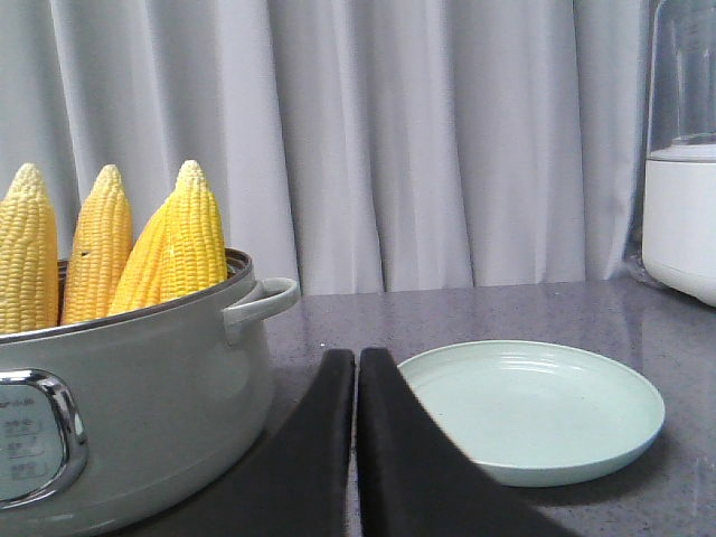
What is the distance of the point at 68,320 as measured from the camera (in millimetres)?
432

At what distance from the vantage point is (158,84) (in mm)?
757

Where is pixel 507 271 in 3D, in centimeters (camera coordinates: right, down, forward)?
(21.5, 2.9, 79.8)

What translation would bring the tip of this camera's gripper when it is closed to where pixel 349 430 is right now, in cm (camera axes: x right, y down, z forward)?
(-0.1, -0.2, -3.3)

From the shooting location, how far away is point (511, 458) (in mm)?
362

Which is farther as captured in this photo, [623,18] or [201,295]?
[623,18]

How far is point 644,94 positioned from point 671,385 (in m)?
0.409

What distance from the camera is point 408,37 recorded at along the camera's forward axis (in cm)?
74.7

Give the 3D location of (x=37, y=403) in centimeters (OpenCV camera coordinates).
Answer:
(-16.1, 7.7, 28.2)

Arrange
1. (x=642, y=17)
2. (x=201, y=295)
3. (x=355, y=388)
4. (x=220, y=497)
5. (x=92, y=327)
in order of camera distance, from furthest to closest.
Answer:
(x=642, y=17) → (x=201, y=295) → (x=92, y=327) → (x=355, y=388) → (x=220, y=497)

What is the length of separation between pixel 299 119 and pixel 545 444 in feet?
1.825

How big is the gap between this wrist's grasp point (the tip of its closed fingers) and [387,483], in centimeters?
5.1

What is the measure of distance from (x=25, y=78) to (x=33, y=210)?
0.487 m

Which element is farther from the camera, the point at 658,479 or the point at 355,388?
the point at 658,479

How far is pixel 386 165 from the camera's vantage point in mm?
782

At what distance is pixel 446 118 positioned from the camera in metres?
0.741

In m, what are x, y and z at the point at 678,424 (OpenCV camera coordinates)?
(0.228, 0.124, 0.398)

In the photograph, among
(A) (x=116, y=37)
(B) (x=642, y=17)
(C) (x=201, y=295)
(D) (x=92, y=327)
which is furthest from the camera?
(A) (x=116, y=37)

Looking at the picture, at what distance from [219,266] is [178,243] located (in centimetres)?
3.4

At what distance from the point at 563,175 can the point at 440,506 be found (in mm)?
749

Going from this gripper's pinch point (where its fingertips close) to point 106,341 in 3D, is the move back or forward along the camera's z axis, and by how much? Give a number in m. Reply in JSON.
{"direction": "forward", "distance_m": 0.177}

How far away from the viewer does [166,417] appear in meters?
0.316

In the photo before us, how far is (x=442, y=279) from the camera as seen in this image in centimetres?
80.2

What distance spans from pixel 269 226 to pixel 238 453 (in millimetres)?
469

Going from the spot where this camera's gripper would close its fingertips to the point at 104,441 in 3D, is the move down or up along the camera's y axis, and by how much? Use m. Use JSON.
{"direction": "down", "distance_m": 0.071}

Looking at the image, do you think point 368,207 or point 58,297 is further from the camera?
point 368,207

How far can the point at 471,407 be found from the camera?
430 millimetres
